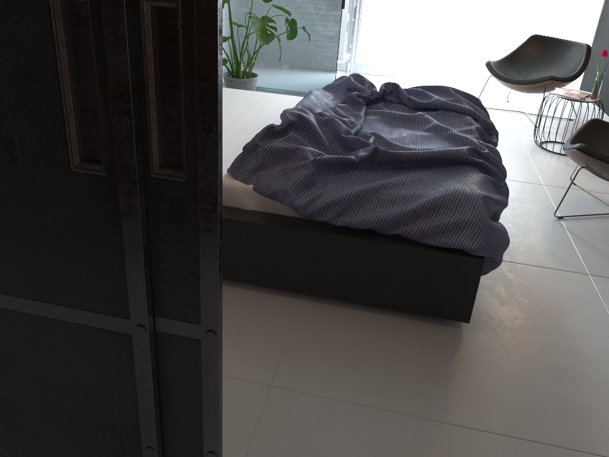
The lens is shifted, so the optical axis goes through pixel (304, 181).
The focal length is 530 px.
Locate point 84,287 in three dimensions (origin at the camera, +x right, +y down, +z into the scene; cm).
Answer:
(-40, 19, 96)

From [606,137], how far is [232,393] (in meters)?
2.83

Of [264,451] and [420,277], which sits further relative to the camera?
[420,277]

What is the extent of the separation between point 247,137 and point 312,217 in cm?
77

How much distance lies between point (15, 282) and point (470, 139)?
2001 millimetres

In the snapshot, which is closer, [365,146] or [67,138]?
[67,138]

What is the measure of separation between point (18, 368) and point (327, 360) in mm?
1085

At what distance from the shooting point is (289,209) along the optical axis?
216cm

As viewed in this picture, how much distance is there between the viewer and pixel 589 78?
5.42 meters

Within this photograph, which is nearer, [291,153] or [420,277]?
[420,277]

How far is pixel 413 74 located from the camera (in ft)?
19.7

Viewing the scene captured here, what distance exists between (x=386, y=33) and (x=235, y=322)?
185 inches

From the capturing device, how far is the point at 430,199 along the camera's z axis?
202 cm

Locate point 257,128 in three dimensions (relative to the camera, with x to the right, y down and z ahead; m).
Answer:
(-0.25, -0.28, 2.82)

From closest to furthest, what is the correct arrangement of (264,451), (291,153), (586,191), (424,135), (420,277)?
(264,451)
(420,277)
(291,153)
(424,135)
(586,191)

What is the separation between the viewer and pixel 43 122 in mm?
834

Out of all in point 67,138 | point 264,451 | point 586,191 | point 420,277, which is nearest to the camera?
point 67,138

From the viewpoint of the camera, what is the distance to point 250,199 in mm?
2180

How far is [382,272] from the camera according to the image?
6.79 ft

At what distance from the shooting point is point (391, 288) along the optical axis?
2089mm

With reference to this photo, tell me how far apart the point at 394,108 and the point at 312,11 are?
2214 millimetres

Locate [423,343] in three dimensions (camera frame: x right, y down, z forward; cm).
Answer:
(45, 62, 201)

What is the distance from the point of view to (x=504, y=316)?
219cm
